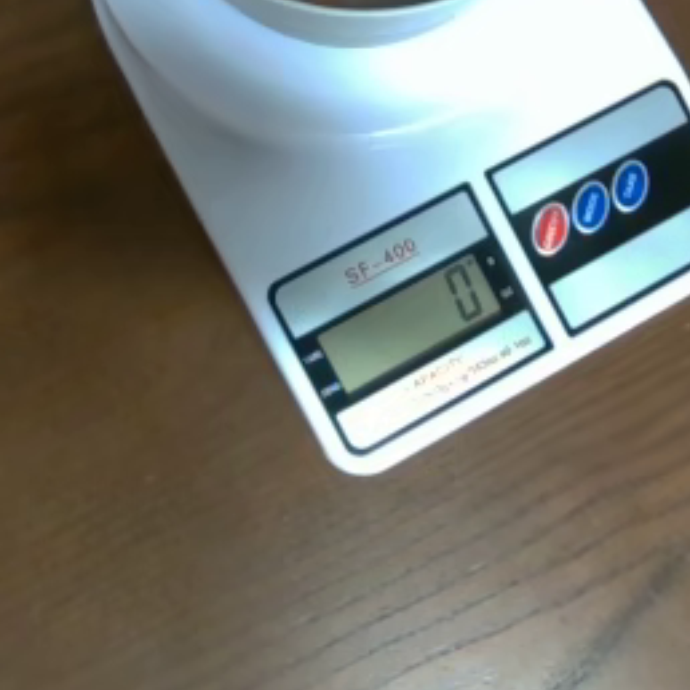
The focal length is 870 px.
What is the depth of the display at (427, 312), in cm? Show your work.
Physical size ≈ 5.1 cm
Edge pixels: (333, 364), (486, 281)
Size in the image = √((486 - 333)² + (364 - 281)²) = 174 px
Distance = focal length × physical size / size in the image = 870 × 5.1 / 174 = 25.5 cm
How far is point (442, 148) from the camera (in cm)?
25.7
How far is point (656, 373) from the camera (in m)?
0.274
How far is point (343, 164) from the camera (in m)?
0.253
